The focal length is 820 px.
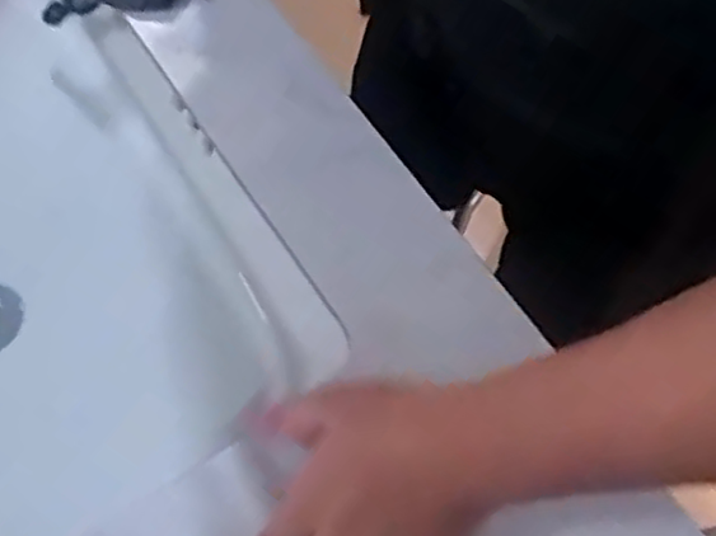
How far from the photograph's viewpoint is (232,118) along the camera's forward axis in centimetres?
53.6

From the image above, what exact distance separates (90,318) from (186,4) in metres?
0.26

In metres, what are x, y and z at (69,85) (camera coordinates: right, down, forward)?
(-0.238, -0.150, 0.656)

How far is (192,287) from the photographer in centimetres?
66.6

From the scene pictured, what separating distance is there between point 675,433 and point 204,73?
1.220 feet

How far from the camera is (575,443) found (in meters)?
0.35

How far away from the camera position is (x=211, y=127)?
535mm

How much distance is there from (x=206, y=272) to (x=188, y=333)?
0.06 metres

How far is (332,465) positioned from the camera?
408 mm

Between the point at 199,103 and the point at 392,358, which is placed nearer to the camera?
the point at 392,358

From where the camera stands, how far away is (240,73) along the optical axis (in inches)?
21.45

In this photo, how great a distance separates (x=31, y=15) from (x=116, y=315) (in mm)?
247

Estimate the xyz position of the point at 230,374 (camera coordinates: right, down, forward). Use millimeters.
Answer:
(-100, 83, 634)

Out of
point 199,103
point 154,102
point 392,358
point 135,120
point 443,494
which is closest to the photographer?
point 443,494

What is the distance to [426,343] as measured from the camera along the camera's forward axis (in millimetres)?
475

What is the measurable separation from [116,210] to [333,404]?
0.35 meters

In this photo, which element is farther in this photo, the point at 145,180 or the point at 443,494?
the point at 145,180

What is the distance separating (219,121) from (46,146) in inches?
8.36

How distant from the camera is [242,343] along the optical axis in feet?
2.12

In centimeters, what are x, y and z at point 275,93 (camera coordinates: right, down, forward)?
(-5.5, -11.5, 53.8)

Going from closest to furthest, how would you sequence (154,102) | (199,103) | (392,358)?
(392,358), (199,103), (154,102)

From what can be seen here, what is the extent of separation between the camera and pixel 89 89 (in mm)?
661

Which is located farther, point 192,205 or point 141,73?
point 192,205
